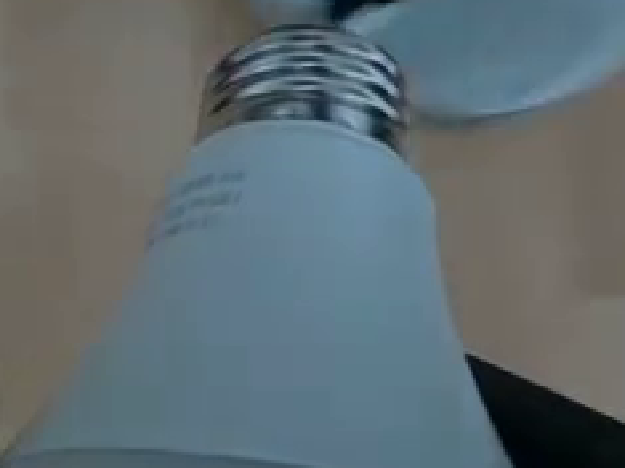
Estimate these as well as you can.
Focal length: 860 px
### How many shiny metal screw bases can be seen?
There is one shiny metal screw base.

### Measure the straight-line distance from the lightbulb at (299, 307) to point (448, 41). Answer in centimetres. Answer in a sentence.
I'd say 14.7 cm.

### Depth check: is point (99, 43) in front of the lightbulb at (299, 307) from the camera's point of view?
no

### Checking: how far is point (416, 354) from my camera right now? Answer in centimetres. Answer in a sentence.
That's 7.7 cm.

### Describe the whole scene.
A white light bulb with a shiny threaded metal base fills much of the view, with some blurry printed text on its side. Behind it is a tan, wood-like surface with a pale, rounded object at the top right. A black shape shows in the lower right corner.

### Guess how far point (288, 373) is from the lens. Answer in centimetres. Answer in a sentence.
I'd say 6.9 cm.

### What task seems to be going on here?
Handling a light bulb

